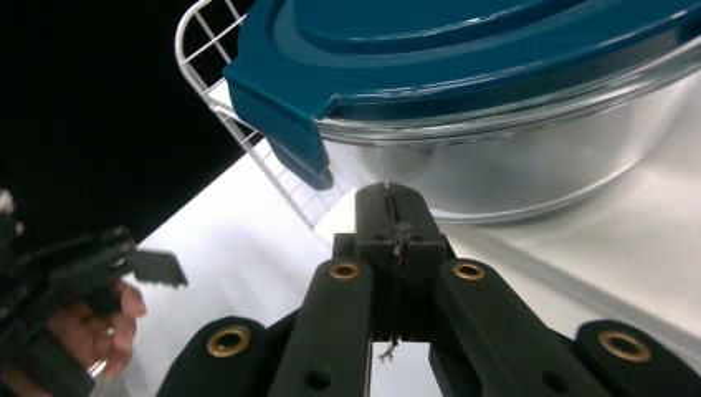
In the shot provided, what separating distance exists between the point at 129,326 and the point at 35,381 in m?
0.055

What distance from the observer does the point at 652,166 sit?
0.315 metres

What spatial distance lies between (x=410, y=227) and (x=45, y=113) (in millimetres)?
1053

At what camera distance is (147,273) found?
236 mm

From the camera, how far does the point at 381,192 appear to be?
0.125 meters

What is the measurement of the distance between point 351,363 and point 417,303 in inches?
1.44

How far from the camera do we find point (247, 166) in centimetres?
54.3

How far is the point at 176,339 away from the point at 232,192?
207 mm

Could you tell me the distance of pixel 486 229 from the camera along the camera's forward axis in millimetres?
323

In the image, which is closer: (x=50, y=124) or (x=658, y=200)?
(x=658, y=200)

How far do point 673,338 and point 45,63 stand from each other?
111.9 cm

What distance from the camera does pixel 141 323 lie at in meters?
0.421

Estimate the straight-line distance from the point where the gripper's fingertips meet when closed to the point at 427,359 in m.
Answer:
0.221

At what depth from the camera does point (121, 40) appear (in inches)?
34.20

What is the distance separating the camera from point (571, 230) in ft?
0.969

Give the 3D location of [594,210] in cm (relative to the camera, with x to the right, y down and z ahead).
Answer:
(20.5, 1.1, 30.0)

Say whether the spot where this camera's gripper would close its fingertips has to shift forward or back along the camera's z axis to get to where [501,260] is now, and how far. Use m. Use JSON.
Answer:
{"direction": "forward", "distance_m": 0.188}

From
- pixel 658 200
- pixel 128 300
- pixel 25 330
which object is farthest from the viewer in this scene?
pixel 658 200

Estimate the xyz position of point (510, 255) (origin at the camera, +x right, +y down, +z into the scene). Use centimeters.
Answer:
(13.5, 4.8, 30.1)

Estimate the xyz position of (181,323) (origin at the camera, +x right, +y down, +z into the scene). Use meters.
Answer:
(-0.188, 0.140, 0.399)

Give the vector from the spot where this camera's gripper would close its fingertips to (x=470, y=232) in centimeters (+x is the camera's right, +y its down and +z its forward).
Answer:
(10.1, 2.5, 21.5)

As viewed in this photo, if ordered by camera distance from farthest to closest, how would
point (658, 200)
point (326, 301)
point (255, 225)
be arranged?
1. point (255, 225)
2. point (658, 200)
3. point (326, 301)

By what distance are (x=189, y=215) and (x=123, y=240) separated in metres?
0.278

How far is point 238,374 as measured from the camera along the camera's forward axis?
51 mm

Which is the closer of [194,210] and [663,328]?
[663,328]

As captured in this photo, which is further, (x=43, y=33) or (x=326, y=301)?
(x=43, y=33)

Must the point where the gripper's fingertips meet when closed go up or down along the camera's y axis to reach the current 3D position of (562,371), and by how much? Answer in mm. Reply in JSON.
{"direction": "down", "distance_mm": 18}
